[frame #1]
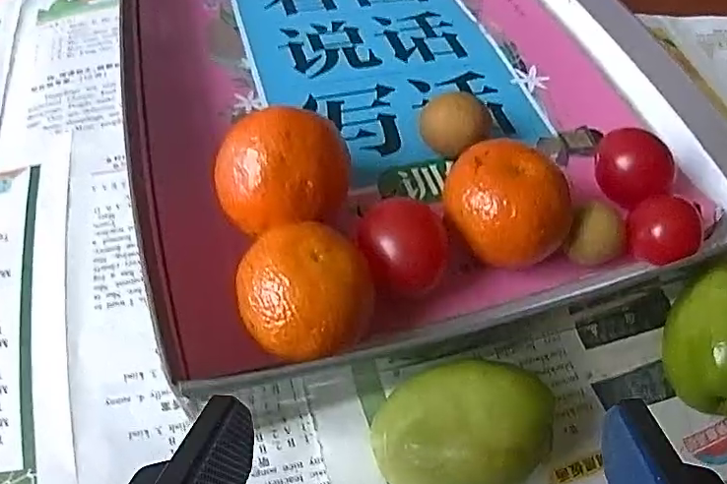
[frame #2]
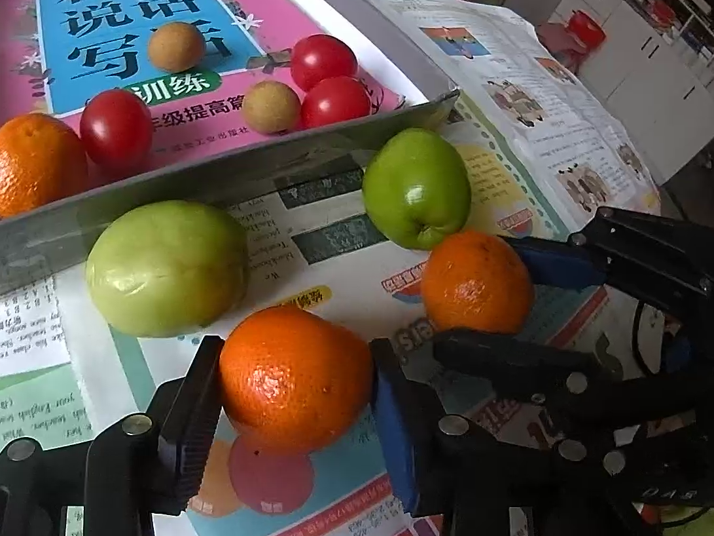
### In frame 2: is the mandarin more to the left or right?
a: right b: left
a

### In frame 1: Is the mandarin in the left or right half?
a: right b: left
a

